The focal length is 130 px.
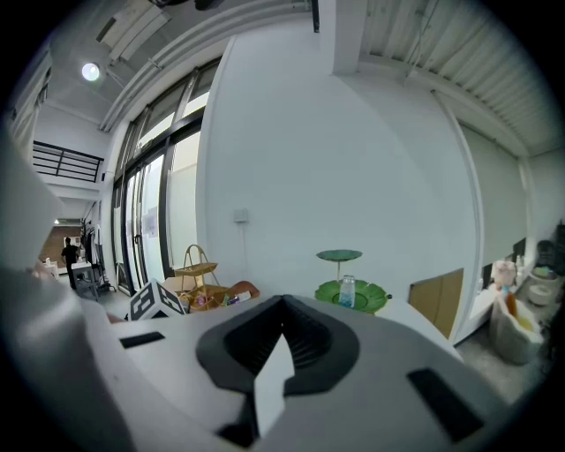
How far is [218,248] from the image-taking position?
0.87m

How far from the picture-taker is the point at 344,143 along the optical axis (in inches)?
28.13

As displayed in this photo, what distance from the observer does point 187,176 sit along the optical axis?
4.260 ft

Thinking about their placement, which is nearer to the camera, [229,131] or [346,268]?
[346,268]

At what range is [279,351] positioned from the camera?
1.095 feet

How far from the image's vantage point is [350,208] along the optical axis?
71.6cm

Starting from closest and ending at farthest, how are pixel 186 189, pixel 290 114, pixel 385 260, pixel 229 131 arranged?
1. pixel 385 260
2. pixel 290 114
3. pixel 229 131
4. pixel 186 189

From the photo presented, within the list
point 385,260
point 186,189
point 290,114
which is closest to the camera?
point 385,260

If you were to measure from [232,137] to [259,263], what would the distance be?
92.6 cm

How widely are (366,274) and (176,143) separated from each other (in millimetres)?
2579

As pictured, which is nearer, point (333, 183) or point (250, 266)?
point (333, 183)

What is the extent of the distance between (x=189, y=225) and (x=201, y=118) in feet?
4.29

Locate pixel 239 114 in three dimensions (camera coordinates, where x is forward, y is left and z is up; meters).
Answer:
(0.833, 0.353, 0.896)

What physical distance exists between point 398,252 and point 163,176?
2.51 meters

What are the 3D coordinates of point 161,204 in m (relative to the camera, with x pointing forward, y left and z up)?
(1.334, 1.561, 0.302)

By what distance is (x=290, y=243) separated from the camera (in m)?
0.78

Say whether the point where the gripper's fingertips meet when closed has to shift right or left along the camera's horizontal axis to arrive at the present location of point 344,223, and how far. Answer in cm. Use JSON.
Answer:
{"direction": "right", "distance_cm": 35.1}

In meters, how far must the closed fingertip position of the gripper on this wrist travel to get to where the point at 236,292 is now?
0.72

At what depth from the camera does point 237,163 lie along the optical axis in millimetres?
835

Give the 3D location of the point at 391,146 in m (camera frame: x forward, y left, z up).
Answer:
(0.660, -0.711, 0.545)

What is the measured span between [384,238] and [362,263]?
0.20m

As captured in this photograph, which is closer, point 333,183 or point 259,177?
point 333,183

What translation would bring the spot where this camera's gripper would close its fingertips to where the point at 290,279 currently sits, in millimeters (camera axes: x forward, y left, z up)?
(672, -40, -259)

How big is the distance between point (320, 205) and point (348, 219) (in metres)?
0.18

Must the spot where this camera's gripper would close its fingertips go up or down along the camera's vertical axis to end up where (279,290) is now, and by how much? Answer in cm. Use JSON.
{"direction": "down", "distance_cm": 34.2}

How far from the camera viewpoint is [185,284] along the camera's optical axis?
29.46 inches

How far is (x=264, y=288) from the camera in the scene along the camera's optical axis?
31.83 inches
